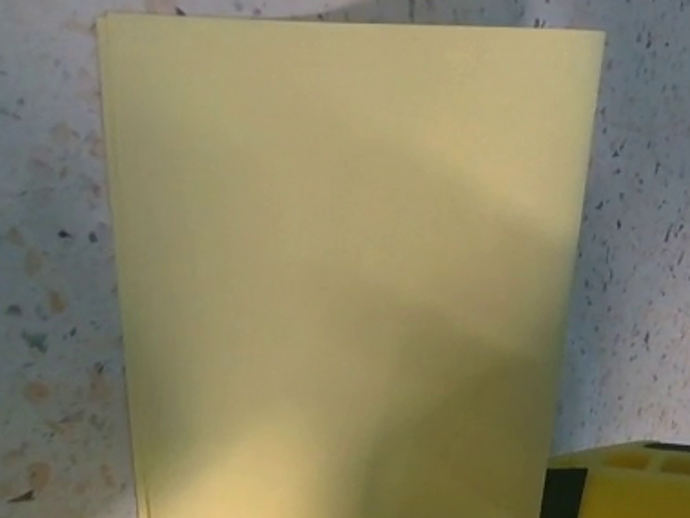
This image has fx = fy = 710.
Query: how far away is the point at (683,180) from the camera in this shot
I need it in inches. Reply in plain English.
Result: The estimated depth of the point at (683,180) from the camera is 8.7 inches.
Query: I need the actual distance from the point at (476,369) to the point at (683,180), not the on-screen one. I need it in inches. Reply in plain English.
Result: The real-world distance between the point at (476,369) and the point at (683,180) is approximately 5.1 inches.
Query: Compute the norm of the vector from the point at (146,504) to the point at (532,113). I need it in inches. Reply in plain English.
Result: Straight-line distance, the point at (146,504) to the point at (532,113): 3.3 inches.
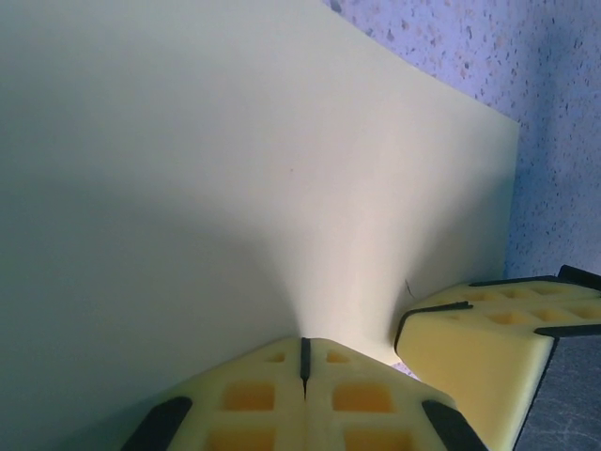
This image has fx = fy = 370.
Query: how far away is the point at (578,171) from the camera in this shot
I need it in inches. Reply in plain English.
Result: The estimated depth of the point at (578,171) from the camera is 8.8 inches.
Query: I need the actual distance from the point at (578,171) to the point at (147,198), not the on-screen one. I need it in inches. Reply in plain English.
Result: The real-world distance between the point at (578,171) and the point at (147,198) is approximately 10.1 inches.
Query: Compute the norm of the vector from the point at (482,109) to the point at (322,412). I need it in inches. Reply in plain English.
Result: Straight-line distance, the point at (482,109) to the point at (322,412): 4.9 inches.
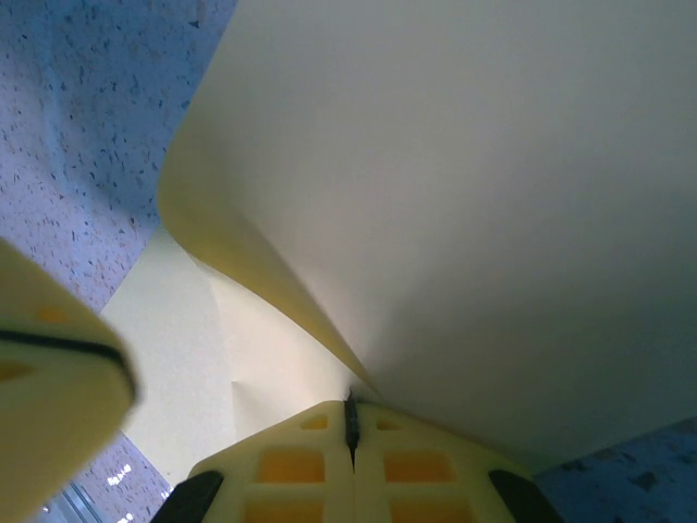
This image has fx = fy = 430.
Query: how far away is the point at (93,50) from the camera in this shot
I need it in inches. Reply in plain English.
Result: The estimated depth of the point at (93,50) from the camera is 4.4 inches.
Query: I need the actual distance from the point at (647,156) to the point at (541,462), not the on-screen one. I need it in inches. Reply in plain English.
Result: The real-world distance between the point at (647,156) and the point at (541,462) is approximately 2.0 inches.
Query: Compute the norm of the vector from the point at (107,277) to the point at (520,384). I need it in inches. Reply in plain English.
Result: Straight-line distance, the point at (107,277) to the point at (520,384): 5.5 inches.
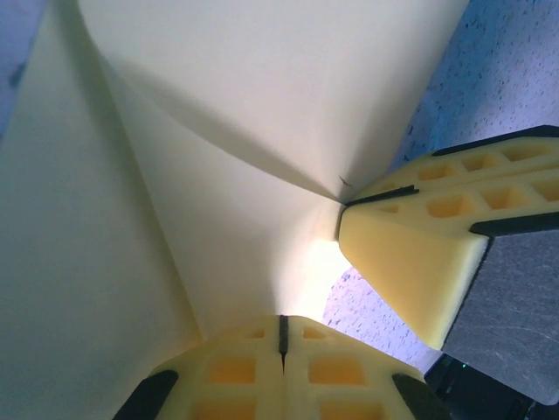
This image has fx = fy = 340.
Query: how far away is the point at (538,105) from the camera in this shot
I need it in inches. Reply in plain English.
Result: The estimated depth of the point at (538,105) from the camera is 9.1 inches.
Query: I need the actual distance from the point at (534,211) to the point at (307,127), not the on-screen one. I need it in inches. Reply in plain English.
Result: The real-world distance between the point at (534,211) and the point at (307,127) is approximately 2.0 inches.
Query: Compute the norm of the vector from the point at (463,97) to the point at (538,105). I need it in inches. Reply in plain English.
Result: Straight-line distance, the point at (463,97) to the point at (538,105): 5.7 inches.
